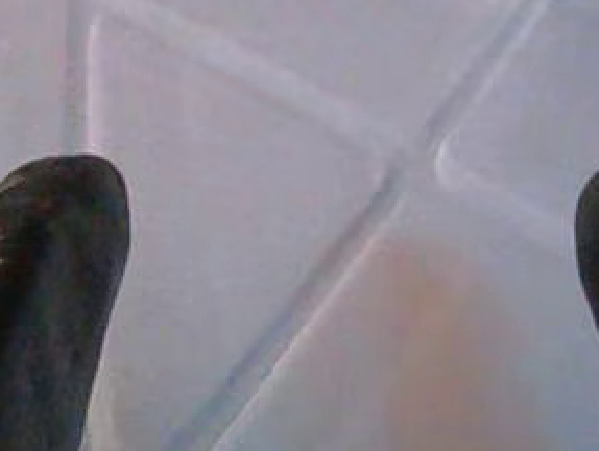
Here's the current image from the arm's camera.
Depth of the spot at 17,328 from the viewer?
Answer: Approx. 6.8 cm.
What's the camera depth reading for the spot at 63,397?
Answer: Approx. 8.0 cm.
The spot at 272,364 is how far from the camera?
Answer: Approx. 14.0 cm.
